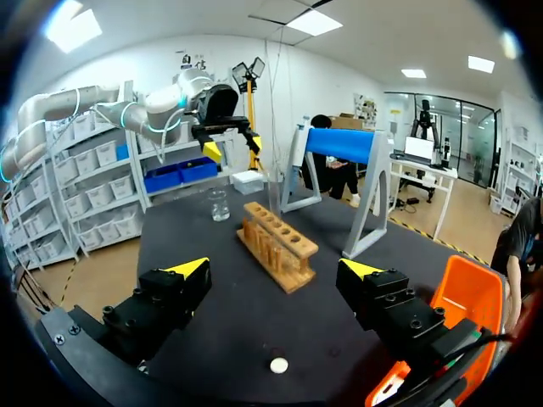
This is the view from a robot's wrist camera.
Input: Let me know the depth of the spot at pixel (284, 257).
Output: 37 centimeters
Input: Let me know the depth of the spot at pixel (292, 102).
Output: 281 centimeters
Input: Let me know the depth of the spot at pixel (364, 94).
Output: 379 centimeters
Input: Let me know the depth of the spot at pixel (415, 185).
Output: 239 centimeters
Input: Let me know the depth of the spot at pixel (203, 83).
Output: 37 centimeters
